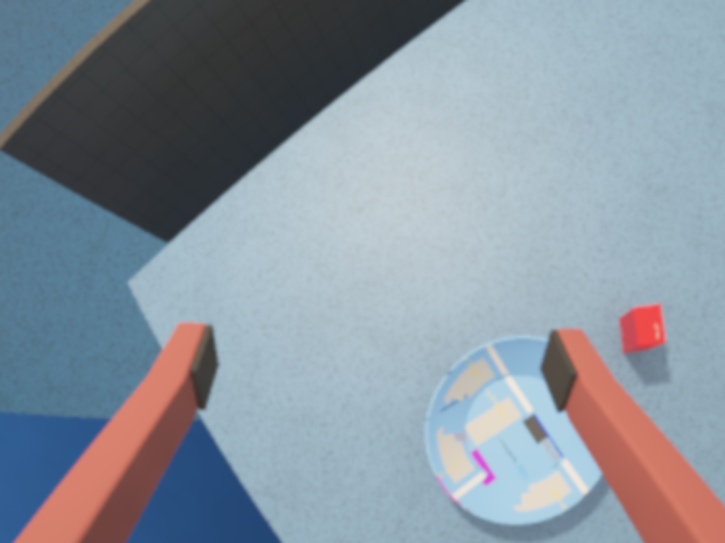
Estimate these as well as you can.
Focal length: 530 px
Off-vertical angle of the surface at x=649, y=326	90 degrees
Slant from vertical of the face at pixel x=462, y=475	41 degrees
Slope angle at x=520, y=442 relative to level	0 degrees
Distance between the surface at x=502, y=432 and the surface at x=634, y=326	13.4 centimeters
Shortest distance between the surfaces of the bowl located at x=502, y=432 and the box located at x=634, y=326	3.4 centimeters
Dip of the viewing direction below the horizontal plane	70 degrees
